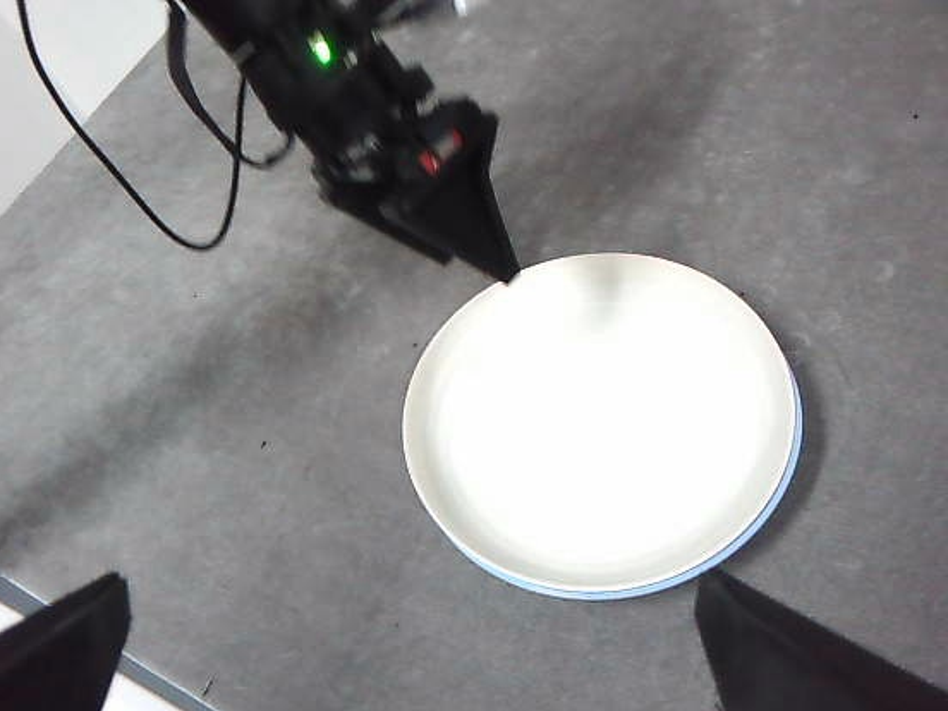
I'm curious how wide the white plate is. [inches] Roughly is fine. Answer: I'd say 8 inches.
